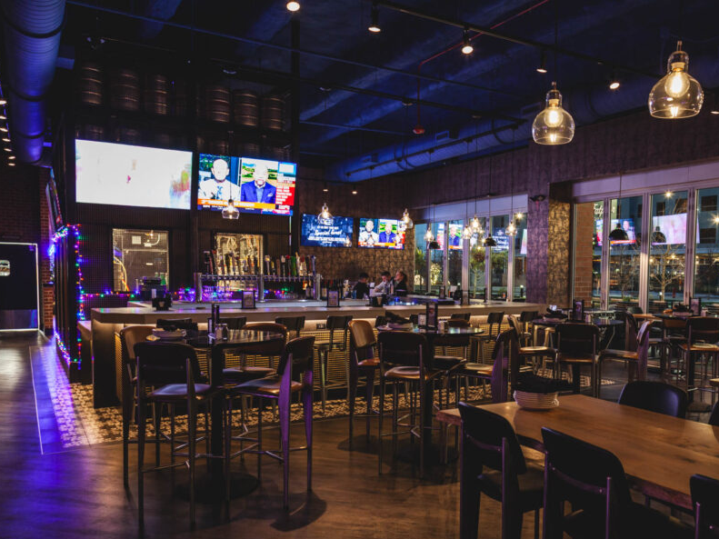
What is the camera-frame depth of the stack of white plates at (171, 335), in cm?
418.0
